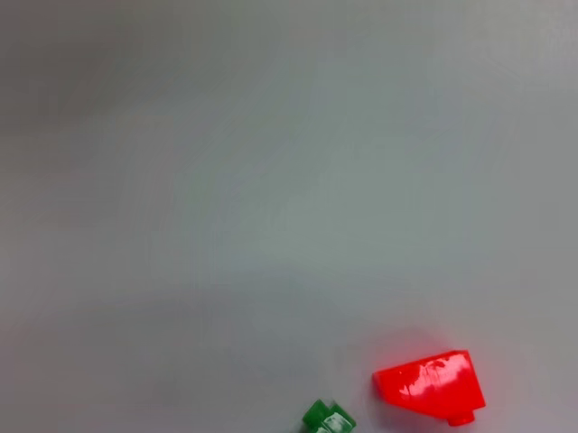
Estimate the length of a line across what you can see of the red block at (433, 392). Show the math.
True span ≈ 2.9 cm
Edges: (392, 404), (479, 381)
Span in the image = √((479 - 392)² + (404 - 381)²) = 90 px
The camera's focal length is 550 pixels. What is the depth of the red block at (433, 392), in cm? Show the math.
Depth = focal length × true span / span in the image = 550 × 2.9 / 90 = 17.7 cm
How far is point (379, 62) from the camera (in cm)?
22.4
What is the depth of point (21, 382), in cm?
20.1
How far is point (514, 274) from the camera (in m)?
0.203
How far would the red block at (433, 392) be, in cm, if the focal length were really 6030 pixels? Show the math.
Depth = focal length × true span / span in the image = 6030 × 2.9 / 90 = 194.3 cm
